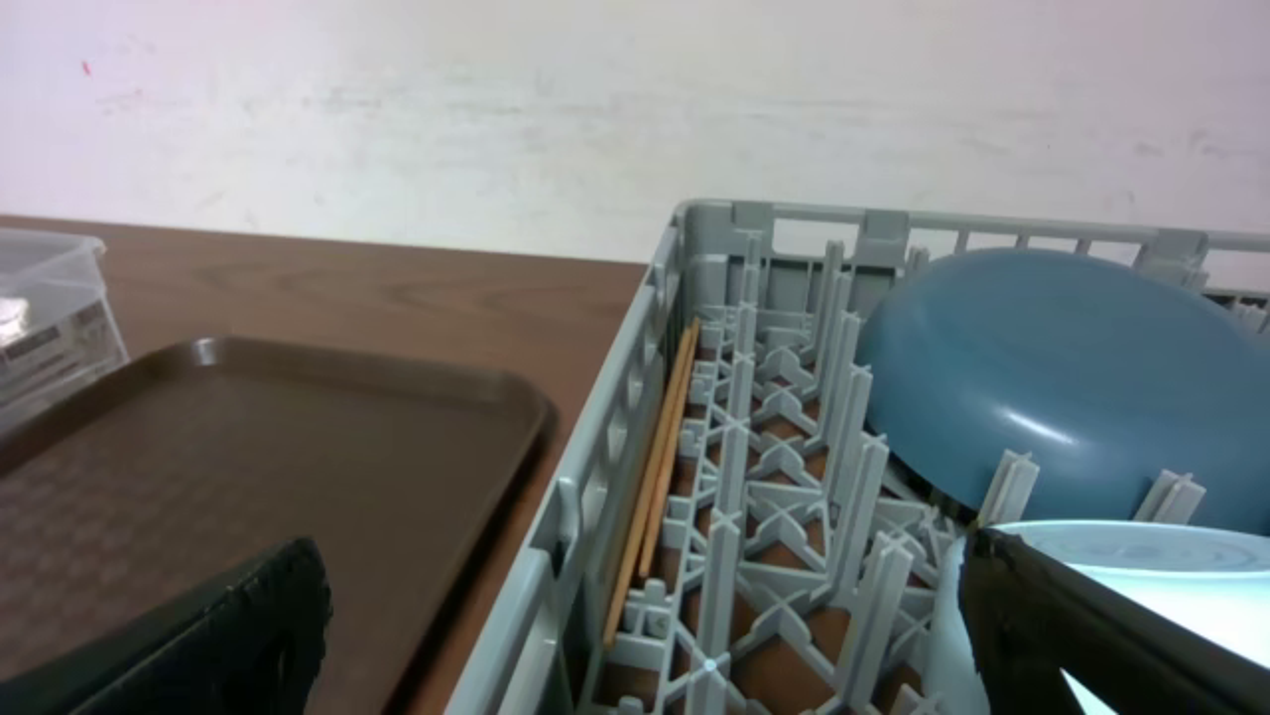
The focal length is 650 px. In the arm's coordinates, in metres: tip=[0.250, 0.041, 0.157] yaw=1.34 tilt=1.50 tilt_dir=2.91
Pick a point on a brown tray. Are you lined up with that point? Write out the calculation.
Brown tray: at (249, 443)
Going straight down, the gripper lands: below the image
Error right in the image ≈ -0.234 m
Error up in the image ≈ 0.245 m
Image right, in the arm's axes = (cos(yaw), sin(yaw)) = (cos(1.34), sin(1.34)) = (0.229, 0.973)
Image up, in the arm's axes = (-sin(yaw), cos(yaw)) = (-0.973, 0.229)
Move = error right × image right + error up × image up = -0.234 × (0.229, 0.973) + 0.245 × (-0.973, 0.229) = (-0.292, -0.172) m
Goal = tip + move = (0.250, 0.041) + (-0.292, -0.172) = (-0.042, -0.131) m
Length of the move = √((-0.292)² + (-0.172)²) = 0.339 m
Lined up (within 0.02 m)? 0.339 ≥ 0.02, so no
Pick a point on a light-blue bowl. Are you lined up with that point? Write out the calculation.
Light-blue bowl: at (1046, 356)
Going straight down, the gripper lands: below the image
Error right in the image ≈ 0.184 m
Error up in the image ≈ 0.185 m
Image right, in the arm's axes = (cos(yaw), sin(yaw)) = (cos(1.34), sin(1.34)) = (0.229, 0.973)
Image up, in the arm's axes = (-sin(yaw), cos(yaw)) = (-0.973, 0.229)
Move = error right × image right + error up × image up = 0.184 × (0.229, 0.973) + 0.185 × (-0.973, 0.229) = (-0.138, 0.221) m
Goal = tip + move = (0.250, 0.041) + (-0.138, 0.221) = (0.112, 0.262) m
Length of the move = √((-0.138)² + 0.221²) = 0.261 m
Lined up (within 0.02 m)? 0.261 ≥ 0.02, so no
